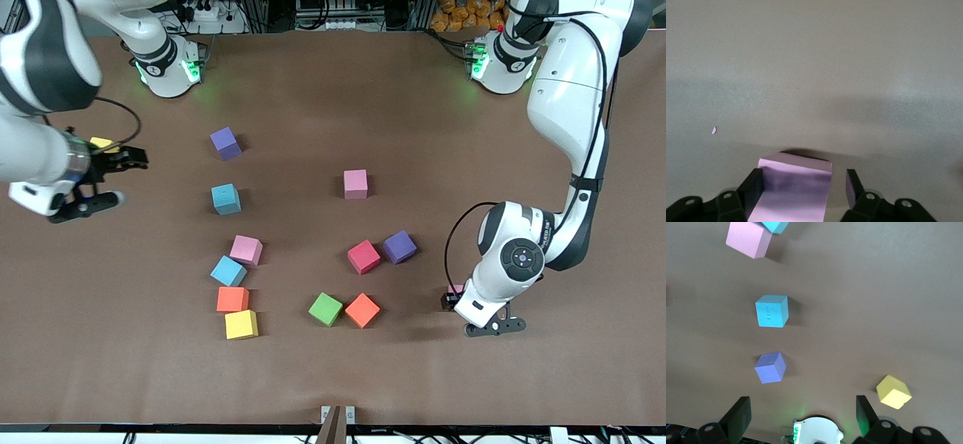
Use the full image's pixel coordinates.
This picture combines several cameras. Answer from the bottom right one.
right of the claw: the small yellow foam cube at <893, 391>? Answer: Yep
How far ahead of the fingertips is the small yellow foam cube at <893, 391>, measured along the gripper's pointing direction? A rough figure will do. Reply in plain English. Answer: The approach depth from the fingertips to the small yellow foam cube at <893, 391> is about 12 inches.
